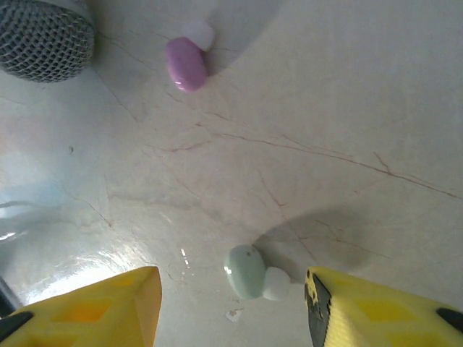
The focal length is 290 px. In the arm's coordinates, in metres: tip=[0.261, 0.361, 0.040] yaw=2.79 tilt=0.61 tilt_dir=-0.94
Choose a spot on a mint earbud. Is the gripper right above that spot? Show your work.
Mint earbud: at (246, 271)
Spot straight below the gripper: (261, 255)
Gap right in the picture ≈ -0.004 m
Gap up in the picture ≈ -0.006 m
Picture right, in the arm's axes = (cos(yaw), sin(yaw)) = (cos(2.79), sin(2.79)) = (-0.939, 0.344)
Picture up, in the arm's axes = (-sin(yaw), cos(yaw)) = (-0.344, -0.939)
Move = gap right × picture right + gap up × picture up = -0.004 × (-0.939, 0.344) + (-0.006) × (-0.344, -0.939) = (0.006, 0.004) m
Target = tip + move = (0.261, 0.361) + (0.006, 0.004) = (0.267, 0.365) m
Distance to move = √(0.006² + 0.004²) = 0.007 m
Lined up (within 0.02 m)? 0.007 < 0.02, so yes
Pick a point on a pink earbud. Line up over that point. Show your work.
Pink earbud: at (186, 63)
Spot straight below the gripper: (261, 255)
Gap right in the picture ≈ -0.028 m
Gap up in the picture ≈ 0.075 m
Picture right, in the arm's axes = (cos(yaw), sin(yaw)) = (cos(2.79), sin(2.79)) = (-0.939, 0.344)
Picture up, in the arm's axes = (-sin(yaw), cos(yaw)) = (-0.344, -0.939)
Move = gap right × picture right + gap up × picture up = -0.028 × (-0.939, 0.344) + 0.075 × (-0.344, -0.939) = (0.000, -0.080) m
Target = tip + move = (0.261, 0.361) + (0.000, -0.080) = (0.261, 0.281) m
Distance to move = √(0.000² + (-0.080)²) = 0.080 m
Lined up to begin with (within 0.02 m)? 0.080 ≥ 0.02, so no
